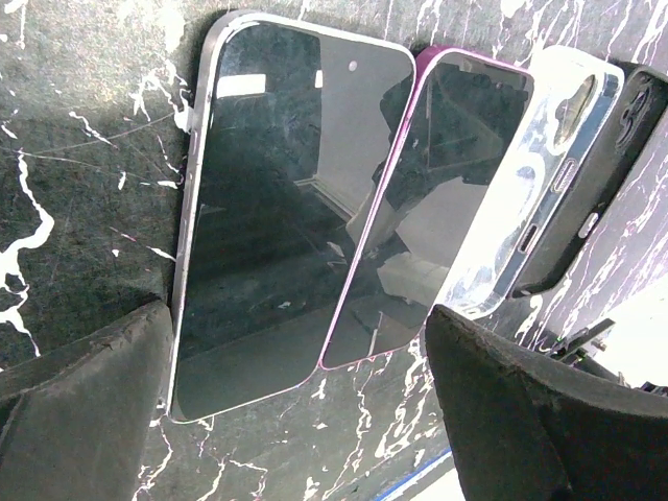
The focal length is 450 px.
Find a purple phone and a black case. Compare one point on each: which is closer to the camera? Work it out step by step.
Purple phone: at (470, 98), depth ≈ 16.7 cm
Black case: at (648, 91), depth ≈ 26.8 cm
Compare the depths: 16.7 < 26.8
Closer: purple phone
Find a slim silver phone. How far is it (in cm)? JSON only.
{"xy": [291, 127], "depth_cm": 13.2}
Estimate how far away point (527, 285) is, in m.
0.321
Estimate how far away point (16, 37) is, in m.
0.091
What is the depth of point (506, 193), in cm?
23.8
